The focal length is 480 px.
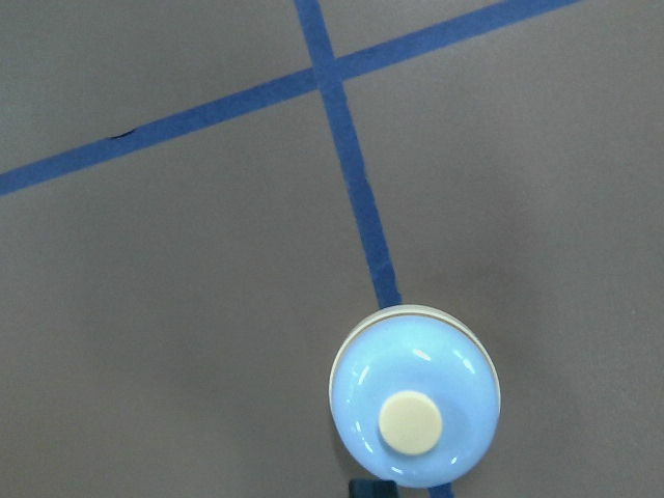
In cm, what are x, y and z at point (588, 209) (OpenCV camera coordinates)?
(10.0, -1.5, 18.7)

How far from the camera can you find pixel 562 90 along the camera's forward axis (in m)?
0.188

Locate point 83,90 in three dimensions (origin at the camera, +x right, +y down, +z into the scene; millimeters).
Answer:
(-114, -72, 219)

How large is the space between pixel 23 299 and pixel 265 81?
15.1 centimetres

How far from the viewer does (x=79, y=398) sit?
0.219m

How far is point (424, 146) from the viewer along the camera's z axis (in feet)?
0.642

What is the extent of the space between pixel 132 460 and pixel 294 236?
12.5 centimetres

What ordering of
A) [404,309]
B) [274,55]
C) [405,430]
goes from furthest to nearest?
1. [274,55]
2. [404,309]
3. [405,430]

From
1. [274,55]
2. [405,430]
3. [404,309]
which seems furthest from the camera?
[274,55]

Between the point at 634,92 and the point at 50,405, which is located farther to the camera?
the point at 50,405

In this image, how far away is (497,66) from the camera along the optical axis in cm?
19.1

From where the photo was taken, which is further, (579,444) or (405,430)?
(579,444)

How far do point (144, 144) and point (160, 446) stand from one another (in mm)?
135

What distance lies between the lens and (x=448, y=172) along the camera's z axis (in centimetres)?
19.4

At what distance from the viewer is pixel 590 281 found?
7.35 inches

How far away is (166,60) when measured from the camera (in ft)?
0.697

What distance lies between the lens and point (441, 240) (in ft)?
0.639

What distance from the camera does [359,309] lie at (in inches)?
7.87

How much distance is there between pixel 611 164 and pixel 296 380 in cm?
15.3

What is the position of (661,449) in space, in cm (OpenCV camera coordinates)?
(12.6, 7.8, 18.3)

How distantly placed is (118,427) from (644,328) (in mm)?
225

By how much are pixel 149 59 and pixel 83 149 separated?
51mm
